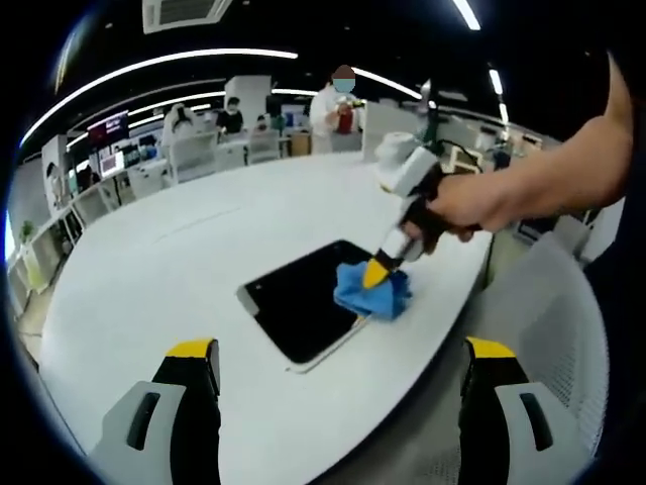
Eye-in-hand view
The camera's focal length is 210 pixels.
**Question:** Report the depth value at the round white table at (151, 273).
**Answer:** 306 millimetres or so.

**Question:** Report the depth value at the point at (205, 355).
**Answer:** 79 millimetres or so.

**Question:** Report the depth value at the point at (429, 219).
**Answer:** 208 millimetres or so.

**Question:** Report the depth value at the point at (311, 171).
**Answer:** 954 millimetres or so.

